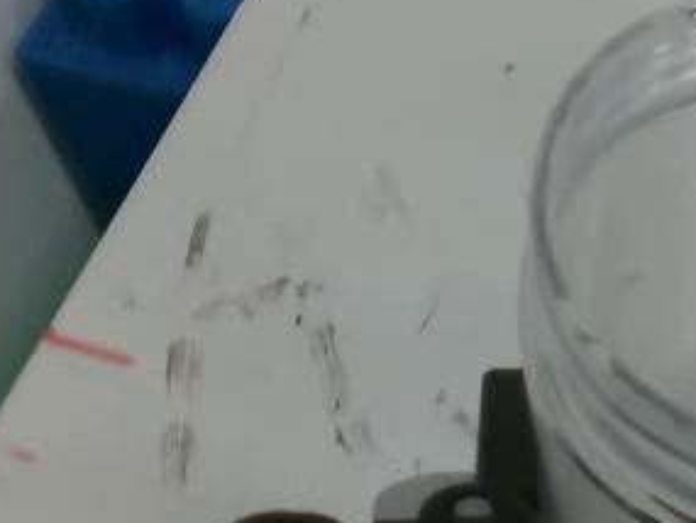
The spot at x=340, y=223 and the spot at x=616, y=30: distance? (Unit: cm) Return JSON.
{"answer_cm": 13.1}
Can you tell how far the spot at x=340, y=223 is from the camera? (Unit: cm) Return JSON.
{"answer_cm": 52.0}
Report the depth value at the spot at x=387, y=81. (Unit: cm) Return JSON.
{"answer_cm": 55.3}
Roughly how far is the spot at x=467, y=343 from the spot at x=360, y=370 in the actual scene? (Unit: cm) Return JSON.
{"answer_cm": 3.6}
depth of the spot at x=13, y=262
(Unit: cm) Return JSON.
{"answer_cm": 73.4}
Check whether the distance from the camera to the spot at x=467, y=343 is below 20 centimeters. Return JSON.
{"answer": false}
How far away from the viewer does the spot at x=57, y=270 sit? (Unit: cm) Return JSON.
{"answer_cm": 76.7}
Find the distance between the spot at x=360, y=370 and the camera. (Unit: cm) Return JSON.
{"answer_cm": 48.6}
